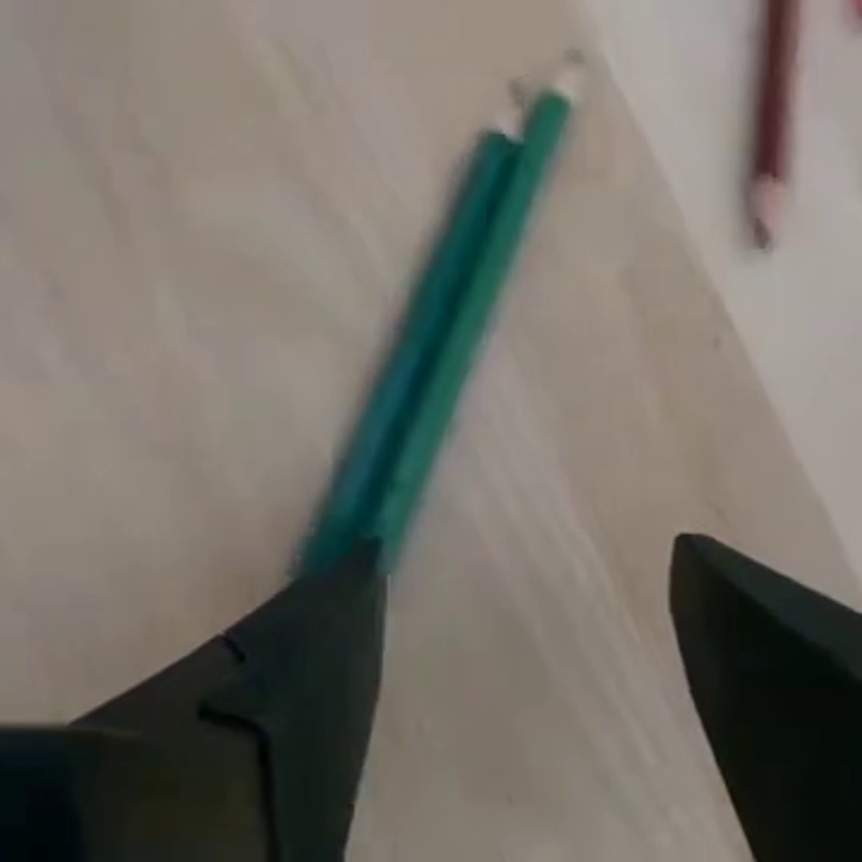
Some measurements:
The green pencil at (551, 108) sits 0.098 m from the gripper's fingertips.
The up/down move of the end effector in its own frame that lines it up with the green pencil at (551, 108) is 0.063 m up.
